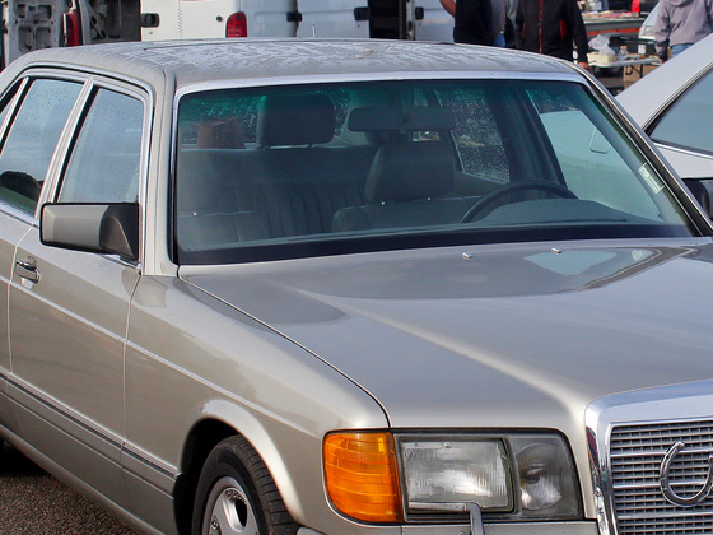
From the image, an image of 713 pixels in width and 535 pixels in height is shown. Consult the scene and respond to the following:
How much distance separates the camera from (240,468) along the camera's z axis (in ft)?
10.7

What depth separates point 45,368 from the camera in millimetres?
4355

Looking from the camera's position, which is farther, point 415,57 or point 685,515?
point 415,57

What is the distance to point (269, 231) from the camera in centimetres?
395

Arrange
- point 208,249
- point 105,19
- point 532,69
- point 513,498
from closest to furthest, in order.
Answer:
point 513,498
point 208,249
point 532,69
point 105,19

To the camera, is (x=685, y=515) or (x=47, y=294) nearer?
(x=685, y=515)

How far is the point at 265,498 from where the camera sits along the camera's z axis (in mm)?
3159

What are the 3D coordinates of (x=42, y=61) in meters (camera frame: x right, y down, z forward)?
(-1.02, -0.67, 5.12)

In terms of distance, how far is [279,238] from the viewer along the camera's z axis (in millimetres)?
3938

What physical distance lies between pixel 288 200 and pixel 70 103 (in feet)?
3.37

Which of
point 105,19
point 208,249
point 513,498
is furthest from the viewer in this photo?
point 105,19

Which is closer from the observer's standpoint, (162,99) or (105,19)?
(162,99)

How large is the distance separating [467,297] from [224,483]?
2.26 feet

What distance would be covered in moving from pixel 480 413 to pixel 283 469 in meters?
0.45

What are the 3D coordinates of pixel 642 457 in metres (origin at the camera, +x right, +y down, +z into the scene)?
(0.55, 0.37, 2.91)

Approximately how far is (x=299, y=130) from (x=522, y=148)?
71cm

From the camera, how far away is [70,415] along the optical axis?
4199mm

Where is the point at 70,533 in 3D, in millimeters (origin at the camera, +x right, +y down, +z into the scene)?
(-895, 835, 4875)

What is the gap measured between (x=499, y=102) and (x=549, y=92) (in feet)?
0.58

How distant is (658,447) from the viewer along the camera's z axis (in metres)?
2.92

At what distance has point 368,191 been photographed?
4.10m

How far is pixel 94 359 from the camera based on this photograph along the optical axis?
13.2 ft

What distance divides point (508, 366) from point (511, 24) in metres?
14.1
